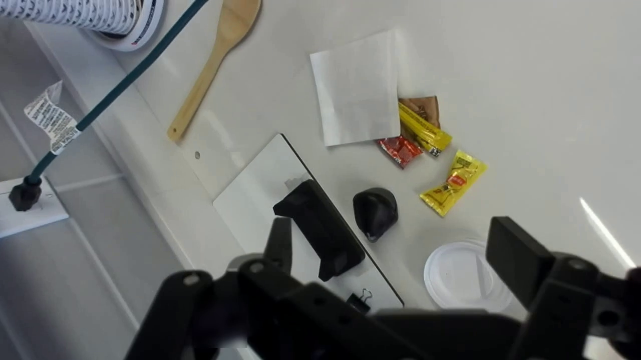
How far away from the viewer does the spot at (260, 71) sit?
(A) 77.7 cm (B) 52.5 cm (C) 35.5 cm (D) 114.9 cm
(B)
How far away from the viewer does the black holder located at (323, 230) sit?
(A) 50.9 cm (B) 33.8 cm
(A)
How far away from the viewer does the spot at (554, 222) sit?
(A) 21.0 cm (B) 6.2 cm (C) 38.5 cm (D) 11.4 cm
(C)
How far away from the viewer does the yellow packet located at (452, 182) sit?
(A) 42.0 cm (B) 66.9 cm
(A)
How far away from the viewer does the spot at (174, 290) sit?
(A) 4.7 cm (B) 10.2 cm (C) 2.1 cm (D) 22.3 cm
(B)
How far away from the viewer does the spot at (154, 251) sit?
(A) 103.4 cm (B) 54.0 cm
(B)
